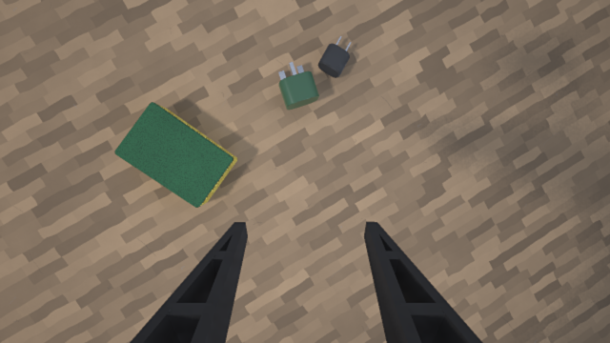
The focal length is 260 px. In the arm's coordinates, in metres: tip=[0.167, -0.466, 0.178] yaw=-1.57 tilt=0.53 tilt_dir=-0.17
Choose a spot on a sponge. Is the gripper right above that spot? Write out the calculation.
Sponge: pixel (175, 154)
Where the gripper would land: (287, 183)
Error right in the image: about -0.116 m
Error up in the image: about 0.034 m
Image right, in the arm's axes = (cos(yaw), sin(yaw)) = (cos(-1.57), sin(-1.57)) = (0.001, -1.000)
Image up, in the arm's axes = (-sin(yaw), cos(yaw)) = (1.000, 0.001)
Move = error right * image right + error up * image up = -0.116 * (0.001, -1.000) + 0.034 * (1.000, 0.001) = (0.034, 0.116) m
Goal = tip + move = (0.167, -0.466) + (0.034, 0.116) = (0.201, -0.350) m
Distance to move = sqrt(0.034^2 + 0.116^2) = 0.121 m
Lined up (within 0.02 m)? 0.121 >= 0.02, so no
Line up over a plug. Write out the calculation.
Plug: pixel (297, 88)
Where the gripper would land: (287, 183)
Error right in the image: about 0.009 m
Error up in the image: about 0.105 m
Image right, in the arm's axes = (cos(yaw), sin(yaw)) = (cos(-1.57), sin(-1.57)) = (0.001, -1.000)
Image up, in the arm's axes = (-sin(yaw), cos(yaw)) = (1.000, 0.001)
Move = error right * image right + error up * image up = 0.009 * (0.001, -1.000) + 0.105 * (1.000, 0.001) = (0.105, -0.009) m
Goal = tip + move = (0.167, -0.466) + (0.105, -0.009) = (0.272, -0.475) m
Distance to move = sqrt(0.105^2 + (-0.009)^2) = 0.105 m
Lined up before the move (within 0.02 m)? 0.105 >= 0.02, so no
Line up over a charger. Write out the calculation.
Charger: pixel (334, 59)
Where the gripper would land: (287, 183)
Error right in the image: about 0.050 m
Error up in the image: about 0.140 m
Image right, in the arm's axes = (cos(yaw), sin(yaw)) = (cos(-1.57), sin(-1.57)) = (0.001, -1.000)
Image up, in the arm's axes = (-sin(yaw), cos(yaw)) = (1.000, 0.001)
Move = error right * image right + error up * image up = 0.050 * (0.001, -1.000) + 0.140 * (1.000, 0.001) = (0.140, -0.050) m
Goal = tip + move = (0.167, -0.466) + (0.140, -0.050) = (0.307, -0.516) m
Distance to move = sqrt(0.140^2 + (-0.050)^2) = 0.149 m
Lined up before the move (within 0.02 m)? 0.149 >= 0.02, so no
